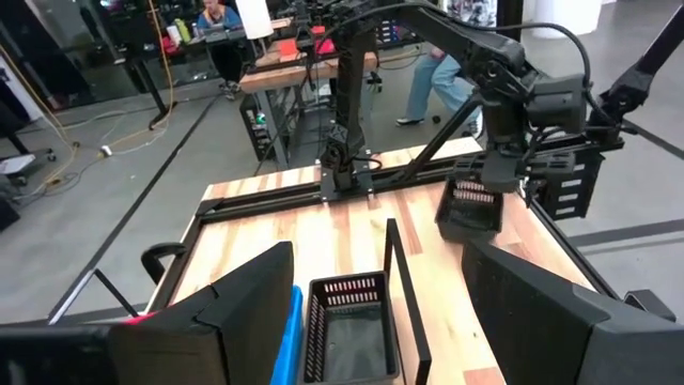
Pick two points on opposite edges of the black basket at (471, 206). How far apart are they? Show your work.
Actual size ~ 11.6 cm
Edges: (438, 207), (501, 217)
Apparent size = sqrt((501 - 438)**2 + (217 - 207)**2) = 64 px
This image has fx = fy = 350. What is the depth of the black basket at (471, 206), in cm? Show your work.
Distance from the camera = focal length * actual size / apparent size = 350 * 11.6 / 64 = 63.4 cm
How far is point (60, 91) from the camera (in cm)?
456.1
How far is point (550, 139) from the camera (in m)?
0.84
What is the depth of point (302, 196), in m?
0.85
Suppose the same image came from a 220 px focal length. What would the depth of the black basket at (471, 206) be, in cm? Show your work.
Distance from the camera = focal length * actual size / apparent size = 220 * 11.6 / 64 = 39.9 cm
